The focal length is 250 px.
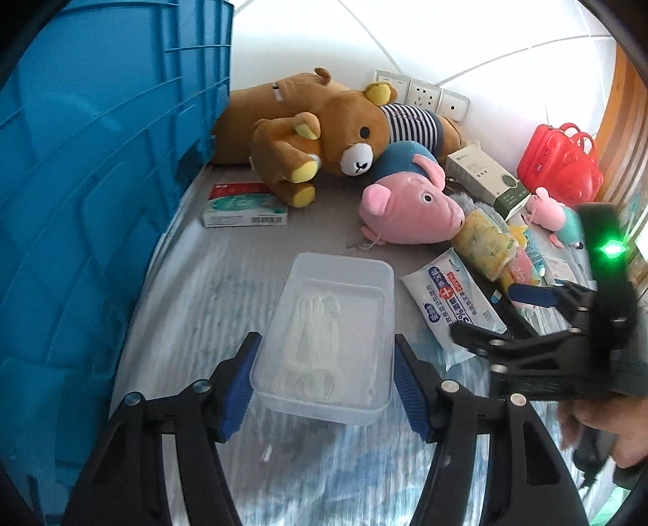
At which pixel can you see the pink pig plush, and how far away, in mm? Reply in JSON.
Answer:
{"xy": [410, 207], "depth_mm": 240}

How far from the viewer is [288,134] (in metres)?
0.23

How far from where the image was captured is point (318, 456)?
0.15 meters

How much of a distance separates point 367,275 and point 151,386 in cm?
19.8

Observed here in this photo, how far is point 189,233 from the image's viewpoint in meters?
0.26

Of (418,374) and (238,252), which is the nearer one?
(418,374)

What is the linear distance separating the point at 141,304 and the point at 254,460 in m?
0.17

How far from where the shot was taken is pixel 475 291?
8.42 inches

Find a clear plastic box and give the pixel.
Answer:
[331, 336]

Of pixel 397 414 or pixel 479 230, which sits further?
pixel 479 230

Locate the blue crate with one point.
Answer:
(94, 195)

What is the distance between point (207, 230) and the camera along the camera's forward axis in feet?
0.91

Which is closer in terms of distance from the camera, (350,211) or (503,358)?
(503,358)

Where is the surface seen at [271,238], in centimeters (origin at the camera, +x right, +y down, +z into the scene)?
(-6.0, -4.1, 28.4)

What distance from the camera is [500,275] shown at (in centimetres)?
22.4

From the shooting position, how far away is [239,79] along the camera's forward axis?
1.321 ft

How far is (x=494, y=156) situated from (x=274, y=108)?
0.64 metres

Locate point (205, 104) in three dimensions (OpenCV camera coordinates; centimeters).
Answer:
(-12.7, -18.4, 20.0)

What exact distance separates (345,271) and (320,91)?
30.2 cm

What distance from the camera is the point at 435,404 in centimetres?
6.8
